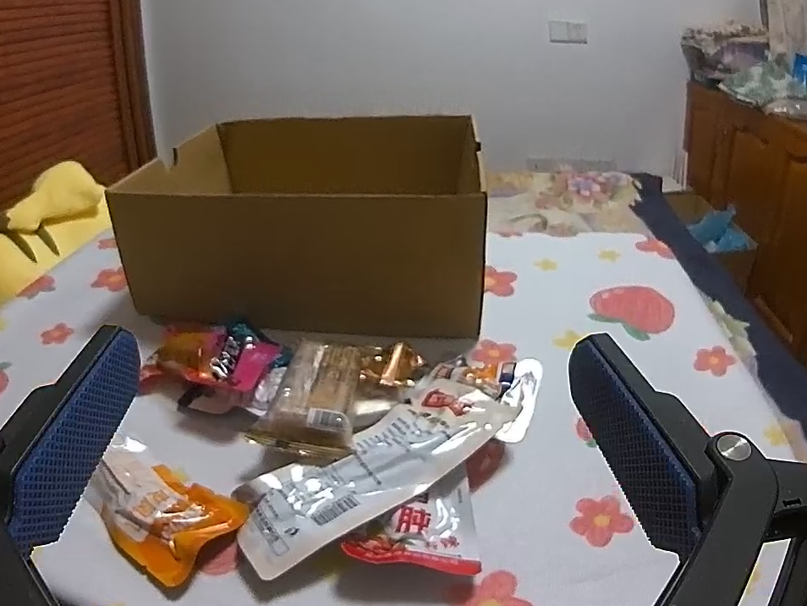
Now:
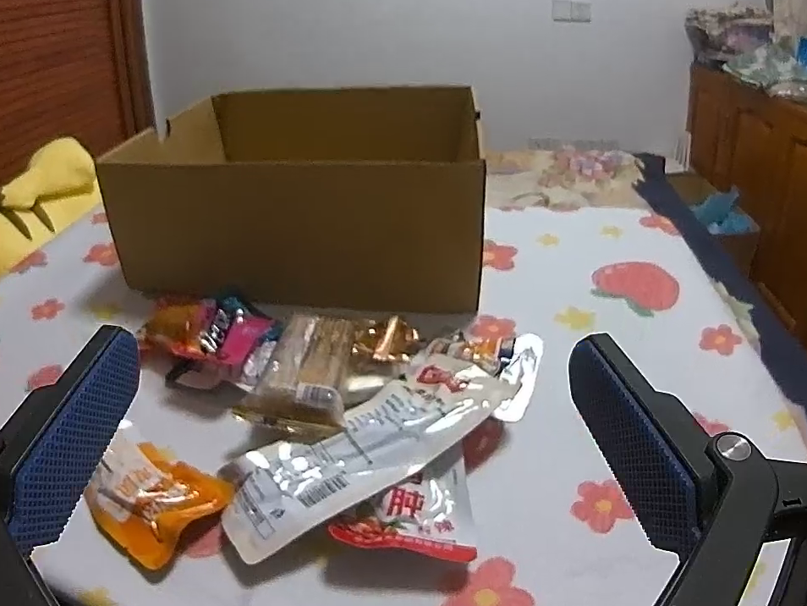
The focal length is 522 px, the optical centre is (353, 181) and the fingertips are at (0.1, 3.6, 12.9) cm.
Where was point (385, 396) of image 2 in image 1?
[392, 420]
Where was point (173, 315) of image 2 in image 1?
[184, 342]
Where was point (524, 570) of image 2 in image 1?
[526, 581]
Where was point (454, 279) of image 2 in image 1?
[456, 305]
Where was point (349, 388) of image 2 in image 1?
[357, 412]
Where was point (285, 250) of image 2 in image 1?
[292, 278]
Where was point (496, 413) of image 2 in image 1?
[499, 435]
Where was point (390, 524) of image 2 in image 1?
[399, 540]
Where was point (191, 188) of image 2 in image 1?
[199, 217]
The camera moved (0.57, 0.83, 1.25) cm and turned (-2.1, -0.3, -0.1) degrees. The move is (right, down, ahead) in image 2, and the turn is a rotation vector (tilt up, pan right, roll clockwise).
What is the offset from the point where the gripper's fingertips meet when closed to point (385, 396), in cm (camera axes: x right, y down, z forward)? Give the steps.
In image 1: (392, 420)
Lens distortion: too large to triangulate
Depth by eye: about 27.5 cm
Right of the camera: about 1.8 cm
Down from the camera: about 12.1 cm
Offset = (right, down, depth) - fingertips = (1.8, 12.1, 27.5) - (0.1, 3.6, 12.9) = (1.7, 8.5, 14.6) cm
Between the fingers? no
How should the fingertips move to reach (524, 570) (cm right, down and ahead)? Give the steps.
In image 1: (526, 581)
Lens distortion: too large to triangulate
Depth by eye: about 17.9 cm
Right of the camera: about 7.8 cm
Down from the camera: about 17.7 cm
Offset = (right, down, depth) - fingertips = (7.8, 17.7, 17.9) - (0.1, 3.6, 12.9) = (7.7, 14.1, 5.0) cm
Between the fingers? no
